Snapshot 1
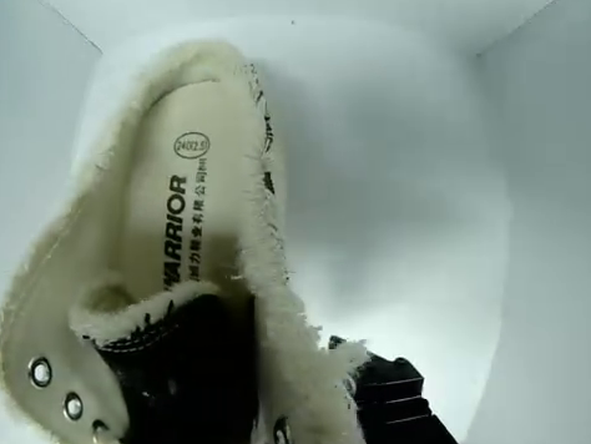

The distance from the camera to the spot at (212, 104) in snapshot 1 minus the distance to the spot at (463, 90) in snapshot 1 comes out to -2 cm.
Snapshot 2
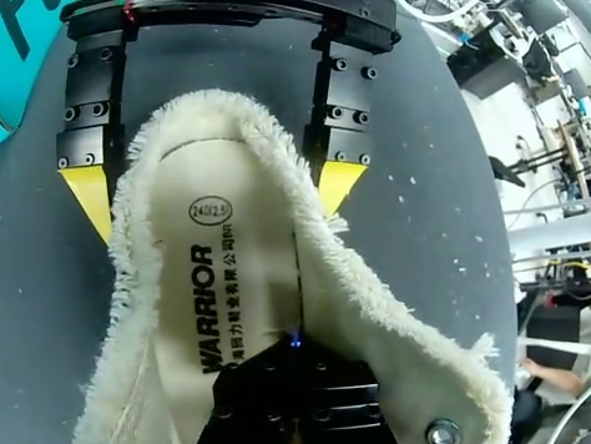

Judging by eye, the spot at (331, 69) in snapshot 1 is 13 cm from the camera.
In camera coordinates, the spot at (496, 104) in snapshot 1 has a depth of 14 cm.
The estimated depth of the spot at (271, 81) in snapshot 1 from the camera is 13 cm.
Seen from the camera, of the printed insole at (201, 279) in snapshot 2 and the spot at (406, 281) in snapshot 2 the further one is the spot at (406, 281) in snapshot 2.
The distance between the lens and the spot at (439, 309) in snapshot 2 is 16 cm.
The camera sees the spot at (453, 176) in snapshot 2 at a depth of 19 cm.
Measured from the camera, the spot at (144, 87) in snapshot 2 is 12 cm away.
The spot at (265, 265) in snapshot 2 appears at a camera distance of 10 cm.
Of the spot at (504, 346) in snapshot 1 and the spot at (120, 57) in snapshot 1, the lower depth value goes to the spot at (120, 57) in snapshot 1.
